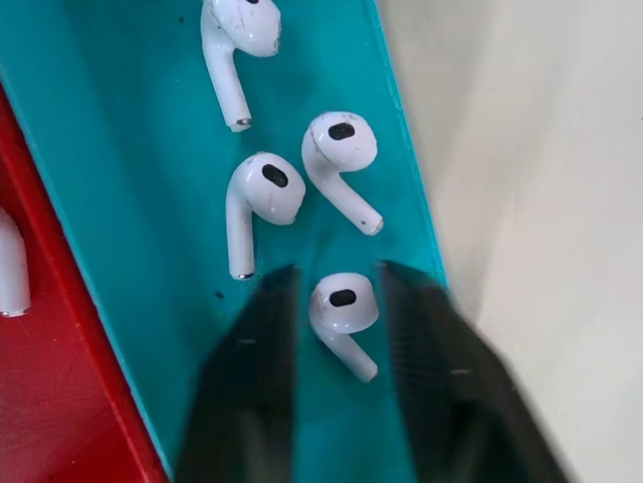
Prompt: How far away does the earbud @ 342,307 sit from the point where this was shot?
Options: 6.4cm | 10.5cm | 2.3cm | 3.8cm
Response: 10.5cm

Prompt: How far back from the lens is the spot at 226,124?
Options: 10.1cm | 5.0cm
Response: 10.1cm

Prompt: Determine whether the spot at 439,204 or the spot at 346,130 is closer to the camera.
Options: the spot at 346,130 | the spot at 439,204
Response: the spot at 346,130

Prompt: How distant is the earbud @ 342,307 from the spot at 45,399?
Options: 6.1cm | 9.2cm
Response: 9.2cm

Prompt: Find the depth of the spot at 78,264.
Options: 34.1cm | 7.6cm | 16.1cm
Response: 7.6cm

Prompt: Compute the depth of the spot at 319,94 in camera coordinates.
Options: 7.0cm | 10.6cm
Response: 10.6cm

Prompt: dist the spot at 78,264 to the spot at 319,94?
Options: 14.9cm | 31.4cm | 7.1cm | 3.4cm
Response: 7.1cm

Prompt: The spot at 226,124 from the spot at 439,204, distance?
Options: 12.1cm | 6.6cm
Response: 6.6cm

